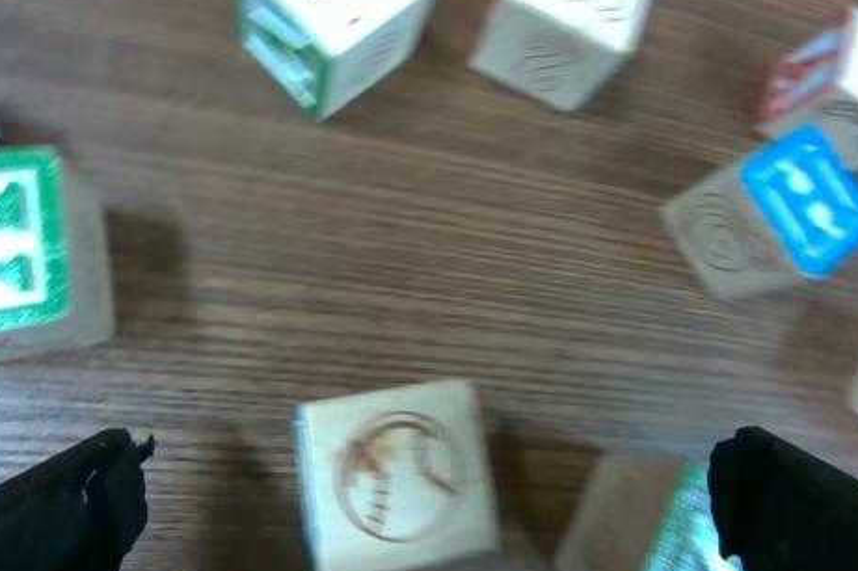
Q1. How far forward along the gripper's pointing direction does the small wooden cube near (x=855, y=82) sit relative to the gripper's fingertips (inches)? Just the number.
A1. 3.6

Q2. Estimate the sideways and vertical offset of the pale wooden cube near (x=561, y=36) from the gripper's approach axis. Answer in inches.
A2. right 1.2, then up 2.2

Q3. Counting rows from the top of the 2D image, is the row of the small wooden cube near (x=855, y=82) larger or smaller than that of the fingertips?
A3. smaller

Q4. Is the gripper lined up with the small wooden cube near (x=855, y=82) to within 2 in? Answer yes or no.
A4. no

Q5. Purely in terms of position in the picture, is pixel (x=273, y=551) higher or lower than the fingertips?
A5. lower

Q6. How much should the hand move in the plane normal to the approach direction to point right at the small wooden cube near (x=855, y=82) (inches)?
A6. right 4.4, then up 1.7

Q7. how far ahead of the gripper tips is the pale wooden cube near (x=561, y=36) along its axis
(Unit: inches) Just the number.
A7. 3.0

